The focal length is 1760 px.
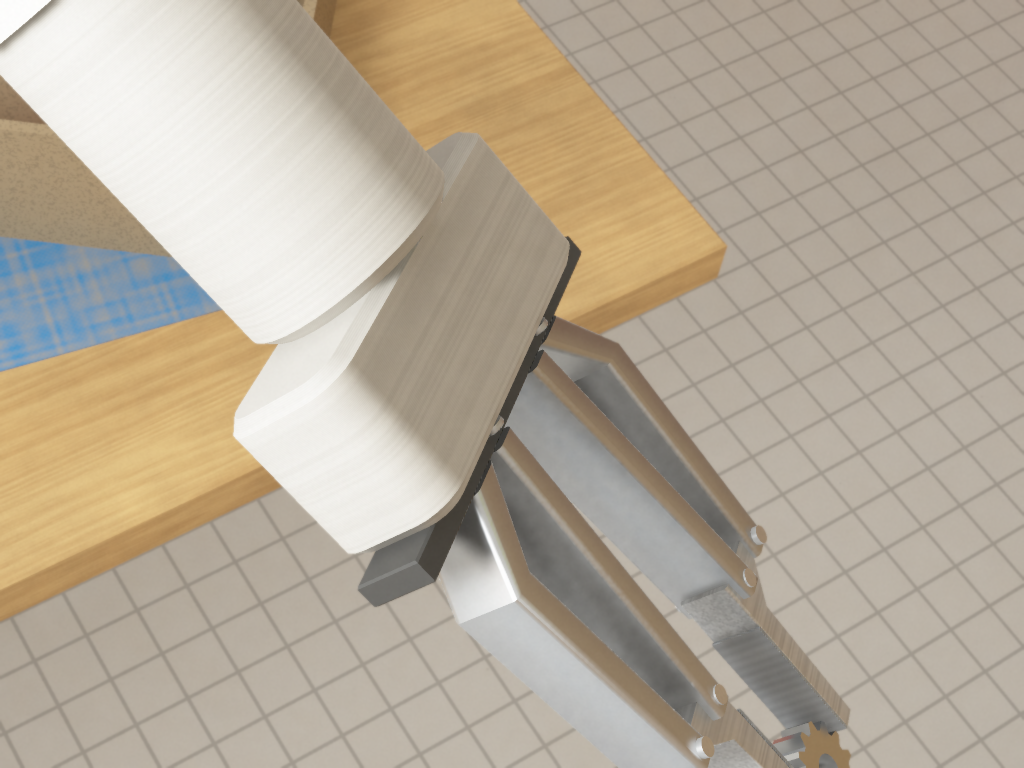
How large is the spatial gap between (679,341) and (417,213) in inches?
63.23

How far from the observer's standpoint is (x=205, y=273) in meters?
0.340

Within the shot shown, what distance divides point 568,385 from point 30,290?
18.69 inches

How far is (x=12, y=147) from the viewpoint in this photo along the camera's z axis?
759 millimetres

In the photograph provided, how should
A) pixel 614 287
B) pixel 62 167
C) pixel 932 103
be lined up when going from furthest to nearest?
pixel 932 103, pixel 614 287, pixel 62 167

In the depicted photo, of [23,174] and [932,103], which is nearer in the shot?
[23,174]

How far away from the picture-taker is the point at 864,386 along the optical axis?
6.308 ft

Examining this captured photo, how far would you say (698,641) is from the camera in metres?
1.728

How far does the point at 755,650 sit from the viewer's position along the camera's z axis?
41.5cm

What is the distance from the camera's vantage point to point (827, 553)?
5.903ft

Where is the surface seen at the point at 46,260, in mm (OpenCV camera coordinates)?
(-214, -57, 807)

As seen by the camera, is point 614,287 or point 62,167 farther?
point 614,287

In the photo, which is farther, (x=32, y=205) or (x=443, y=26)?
(x=443, y=26)

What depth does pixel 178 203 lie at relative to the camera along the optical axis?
32.9 centimetres

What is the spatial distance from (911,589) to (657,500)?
1451mm

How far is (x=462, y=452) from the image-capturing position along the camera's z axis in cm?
33.6

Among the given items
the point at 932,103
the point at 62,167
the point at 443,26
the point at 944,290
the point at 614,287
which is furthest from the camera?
the point at 932,103

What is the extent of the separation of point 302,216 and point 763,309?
167.2 centimetres

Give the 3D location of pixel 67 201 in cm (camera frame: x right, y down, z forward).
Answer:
(-19.9, -8.2, 78.7)

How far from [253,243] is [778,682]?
0.173 meters

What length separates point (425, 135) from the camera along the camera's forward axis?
87.3 cm

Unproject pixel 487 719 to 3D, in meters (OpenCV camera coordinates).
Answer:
(-0.023, 0.317, 1.660)

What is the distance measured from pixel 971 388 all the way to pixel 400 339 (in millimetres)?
1685
